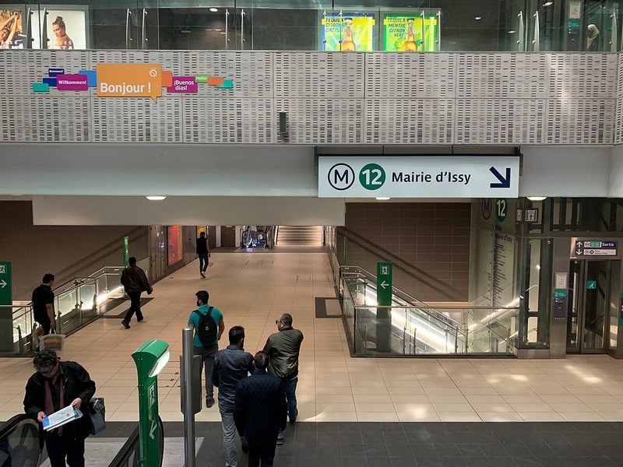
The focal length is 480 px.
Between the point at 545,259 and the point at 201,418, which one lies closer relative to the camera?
the point at 201,418

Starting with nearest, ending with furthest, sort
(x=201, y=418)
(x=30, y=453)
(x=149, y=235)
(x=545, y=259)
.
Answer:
(x=30, y=453) < (x=201, y=418) < (x=545, y=259) < (x=149, y=235)

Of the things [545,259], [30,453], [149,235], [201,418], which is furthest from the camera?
[149,235]

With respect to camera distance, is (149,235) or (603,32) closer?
(603,32)

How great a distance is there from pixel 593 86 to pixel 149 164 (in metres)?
5.34

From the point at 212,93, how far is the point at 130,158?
1.28 m

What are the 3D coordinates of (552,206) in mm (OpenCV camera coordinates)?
(3823, -426, 7664)

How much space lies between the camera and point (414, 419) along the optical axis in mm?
5551

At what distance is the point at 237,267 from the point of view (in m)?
18.2

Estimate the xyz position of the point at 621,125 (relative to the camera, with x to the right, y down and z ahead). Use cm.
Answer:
(353, -123, 550)

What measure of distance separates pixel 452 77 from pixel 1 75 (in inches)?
205

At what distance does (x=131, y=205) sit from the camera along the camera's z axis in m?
7.97

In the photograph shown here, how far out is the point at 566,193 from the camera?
19.5 ft

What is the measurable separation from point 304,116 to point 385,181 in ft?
4.06

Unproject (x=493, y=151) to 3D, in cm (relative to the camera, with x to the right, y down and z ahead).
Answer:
(224, -101, 594)

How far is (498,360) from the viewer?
7656 millimetres

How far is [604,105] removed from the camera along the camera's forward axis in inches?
223

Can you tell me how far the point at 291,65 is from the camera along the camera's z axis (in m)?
5.63

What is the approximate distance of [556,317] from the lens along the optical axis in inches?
304

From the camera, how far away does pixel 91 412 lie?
12.4 feet

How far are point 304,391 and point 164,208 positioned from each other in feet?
12.0

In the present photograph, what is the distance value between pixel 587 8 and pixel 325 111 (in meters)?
3.49

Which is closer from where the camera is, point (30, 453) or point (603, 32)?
point (30, 453)
